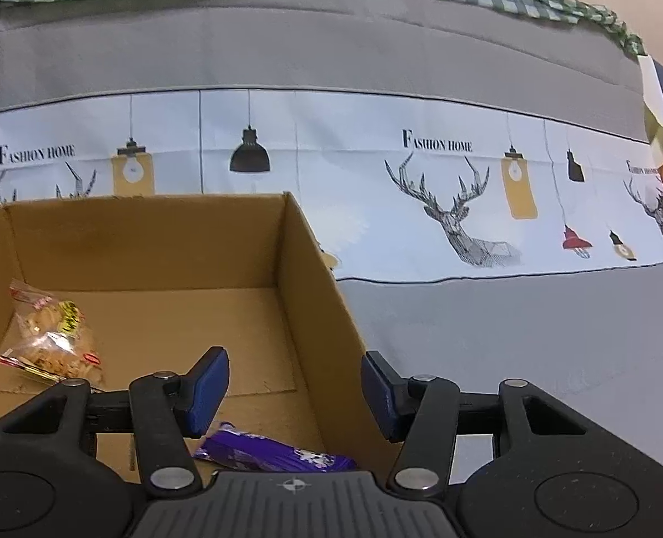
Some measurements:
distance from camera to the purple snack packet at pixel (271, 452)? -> about 21.5 cm
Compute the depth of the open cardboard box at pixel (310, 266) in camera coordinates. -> about 30.7 cm
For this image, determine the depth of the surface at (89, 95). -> about 46.7 cm
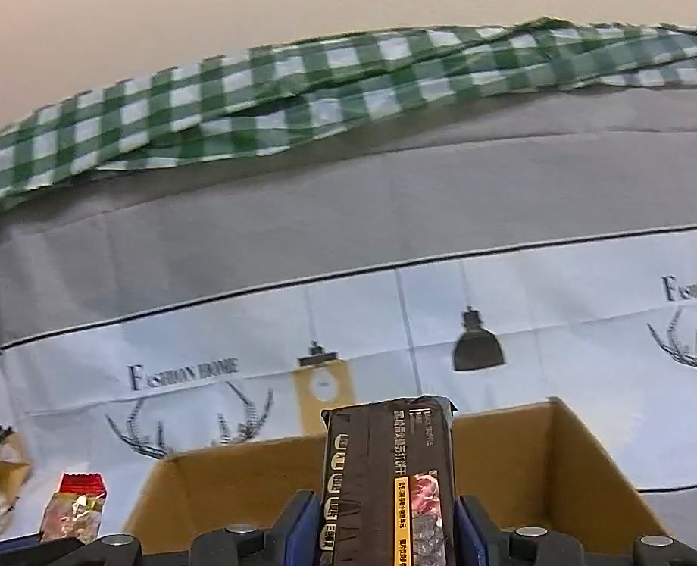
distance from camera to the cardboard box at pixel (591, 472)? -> about 29.9 cm
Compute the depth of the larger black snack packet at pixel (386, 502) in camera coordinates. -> about 12.6 cm
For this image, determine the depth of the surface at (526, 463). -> about 36.5 cm
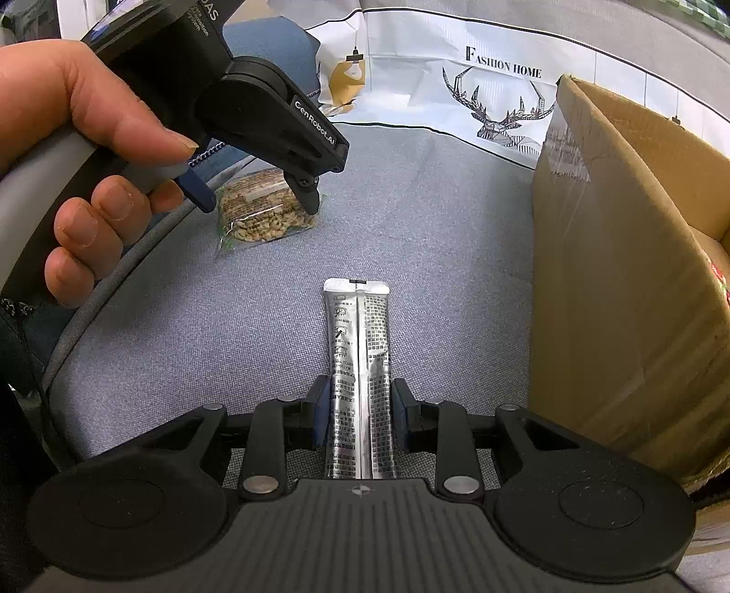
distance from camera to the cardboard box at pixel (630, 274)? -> about 8.4 cm
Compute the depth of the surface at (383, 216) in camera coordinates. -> about 27.0 cm
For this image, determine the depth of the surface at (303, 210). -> about 25.5 cm
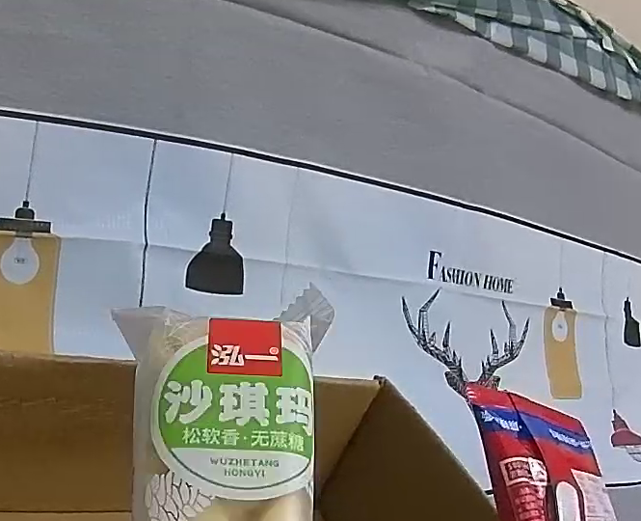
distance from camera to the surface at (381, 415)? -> about 41.8 cm
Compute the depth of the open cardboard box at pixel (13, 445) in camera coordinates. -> about 32.1 cm
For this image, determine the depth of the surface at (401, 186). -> about 70.5 cm
